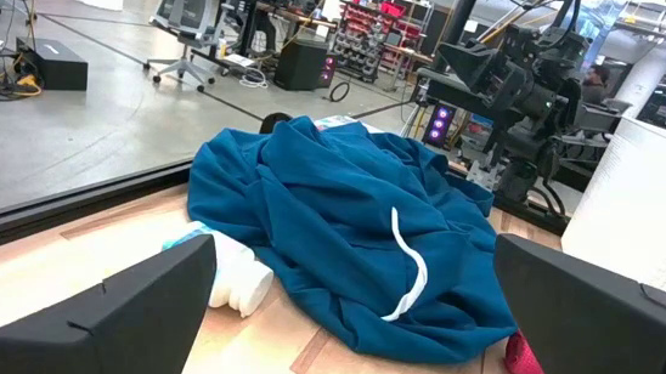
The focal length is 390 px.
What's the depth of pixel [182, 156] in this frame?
Estimated at 252.3 cm.
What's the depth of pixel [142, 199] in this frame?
Estimated at 39.7 cm.
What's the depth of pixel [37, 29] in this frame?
Estimated at 383.5 cm.
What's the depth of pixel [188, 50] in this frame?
Estimated at 450.6 cm.
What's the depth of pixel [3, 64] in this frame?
Estimated at 278.7 cm.
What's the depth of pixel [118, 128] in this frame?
Estimated at 257.9 cm.
